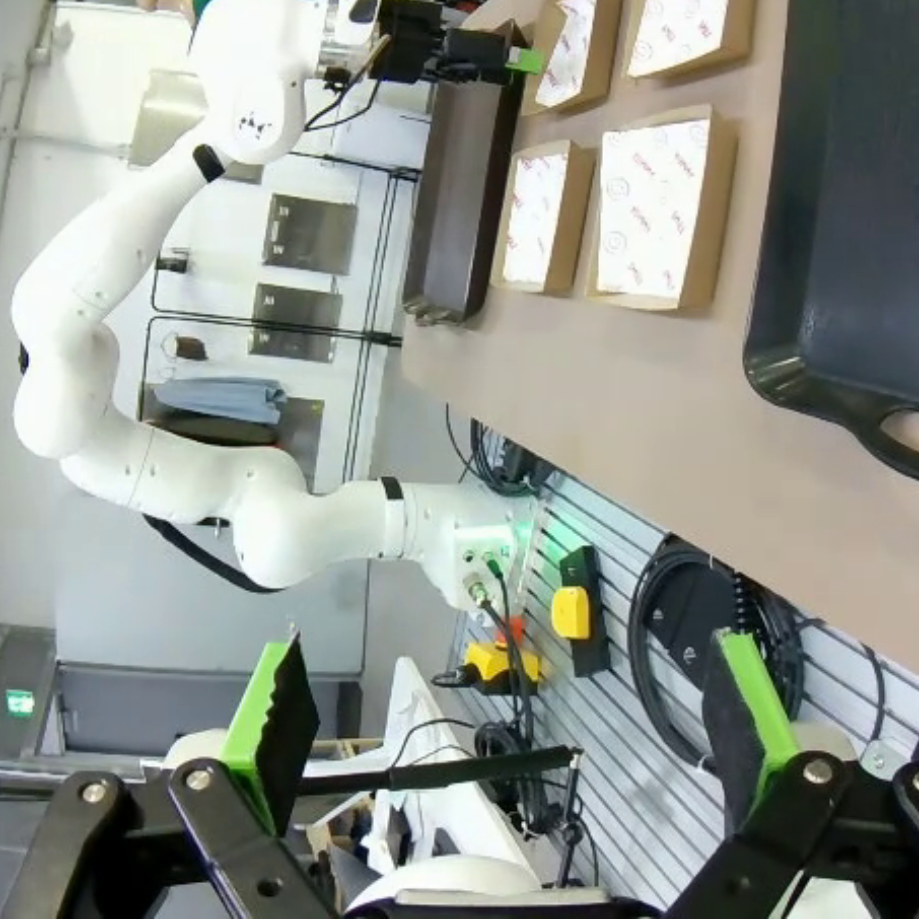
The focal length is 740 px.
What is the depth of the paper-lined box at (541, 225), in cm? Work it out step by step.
Actual size ≈ 14.8 cm
Opposite edges: (531, 290), (555, 142)
Size in pixels = √((555 - 531)² + (290 - 142)²) = 150 px
Depth = focal length × actual size / size in pixels = 740 × 14.8 / 150 = 73.0 cm
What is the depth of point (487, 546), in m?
1.006
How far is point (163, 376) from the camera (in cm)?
382.7
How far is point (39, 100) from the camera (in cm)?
325.8
